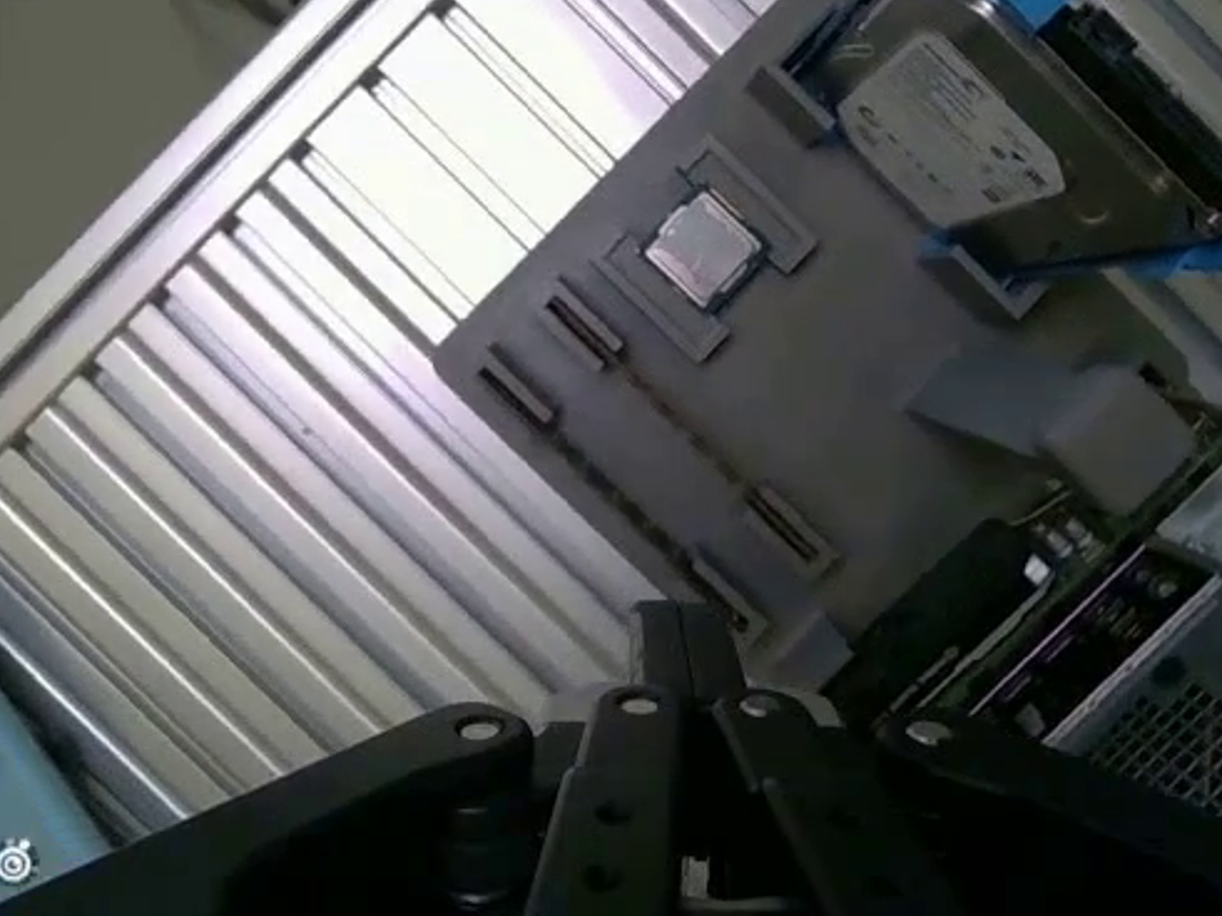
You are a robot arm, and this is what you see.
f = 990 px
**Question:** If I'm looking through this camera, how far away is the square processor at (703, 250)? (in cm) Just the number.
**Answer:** 36.1

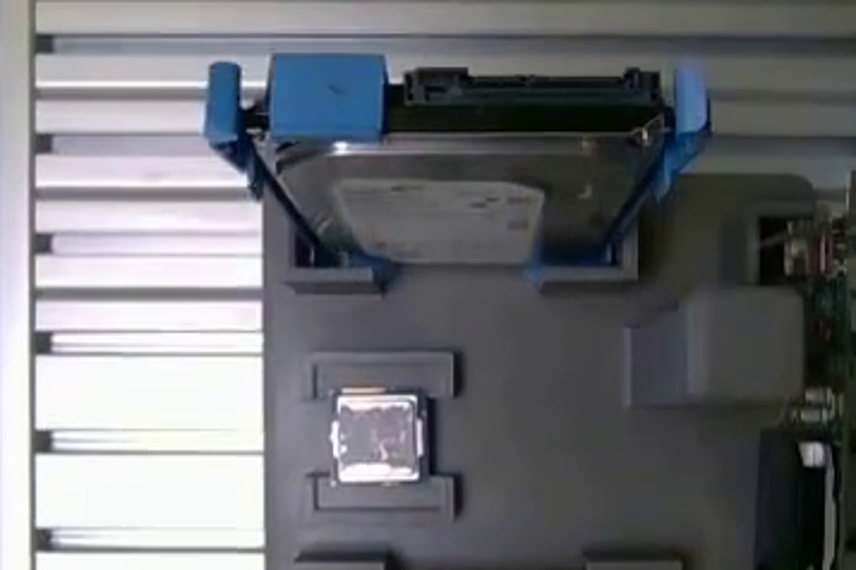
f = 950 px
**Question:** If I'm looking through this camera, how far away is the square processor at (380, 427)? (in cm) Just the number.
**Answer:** 35.6

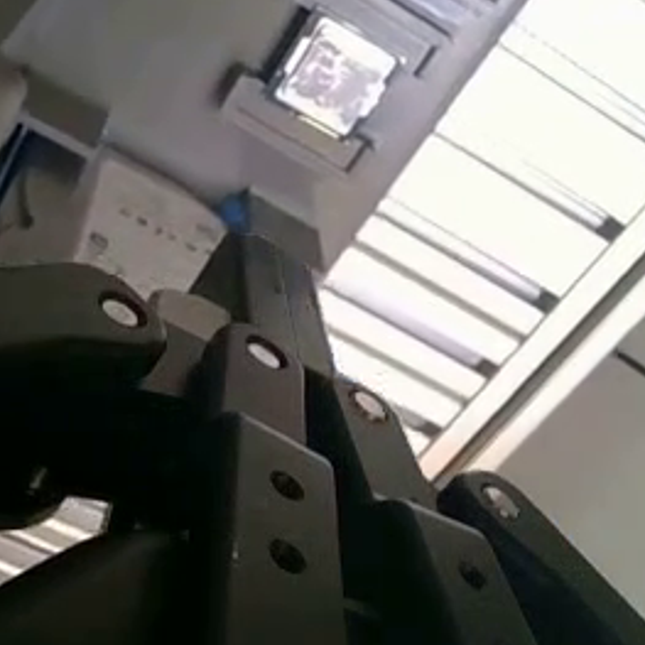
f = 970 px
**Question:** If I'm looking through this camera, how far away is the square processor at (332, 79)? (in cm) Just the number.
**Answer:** 33.7

